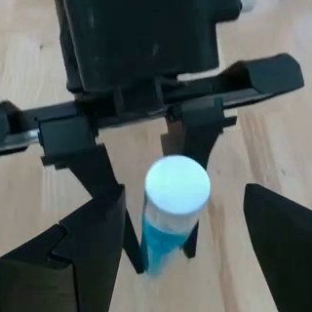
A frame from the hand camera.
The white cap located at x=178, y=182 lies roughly 6 mm from the fingertips.
